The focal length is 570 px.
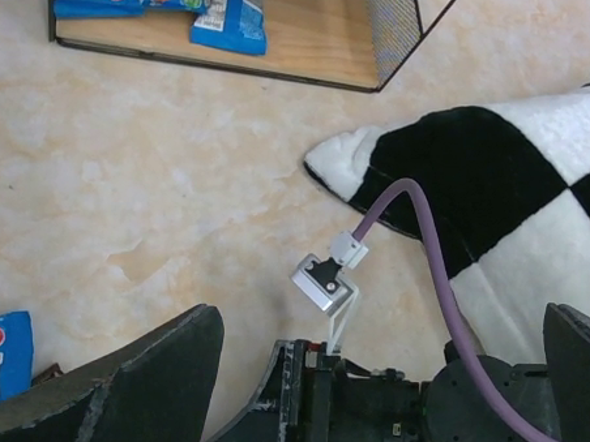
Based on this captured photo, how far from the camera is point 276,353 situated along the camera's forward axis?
341 mm

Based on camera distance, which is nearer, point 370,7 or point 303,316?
point 303,316

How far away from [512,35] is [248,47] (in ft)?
1.23

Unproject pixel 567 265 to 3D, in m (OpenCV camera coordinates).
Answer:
(0.211, 0.034, 0.412)

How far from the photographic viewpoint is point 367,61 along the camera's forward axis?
1.884 feet

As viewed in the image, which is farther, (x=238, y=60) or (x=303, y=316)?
(x=238, y=60)

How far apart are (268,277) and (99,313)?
0.13 metres

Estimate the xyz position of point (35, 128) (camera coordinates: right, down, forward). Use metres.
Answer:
(-0.191, -0.069, 0.456)

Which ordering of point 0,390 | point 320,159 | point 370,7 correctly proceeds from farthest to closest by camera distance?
point 370,7
point 320,159
point 0,390

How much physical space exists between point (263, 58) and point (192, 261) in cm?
20.1

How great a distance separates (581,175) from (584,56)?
1.357 feet

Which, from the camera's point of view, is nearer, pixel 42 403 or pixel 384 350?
pixel 42 403

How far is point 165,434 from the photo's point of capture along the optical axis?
110 mm

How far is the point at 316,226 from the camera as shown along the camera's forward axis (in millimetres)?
506

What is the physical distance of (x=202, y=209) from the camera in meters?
0.48

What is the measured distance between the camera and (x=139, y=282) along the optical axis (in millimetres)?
440

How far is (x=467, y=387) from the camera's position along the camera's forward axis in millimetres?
270

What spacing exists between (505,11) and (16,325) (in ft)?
2.13

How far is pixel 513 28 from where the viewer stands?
0.70 metres

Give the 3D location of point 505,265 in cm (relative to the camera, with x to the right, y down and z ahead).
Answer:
(17.5, 3.7, 44.8)

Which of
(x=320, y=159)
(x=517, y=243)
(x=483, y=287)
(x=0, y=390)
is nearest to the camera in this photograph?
(x=0, y=390)

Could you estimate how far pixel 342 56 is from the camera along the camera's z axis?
0.56 metres

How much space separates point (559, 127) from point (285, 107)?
247 mm
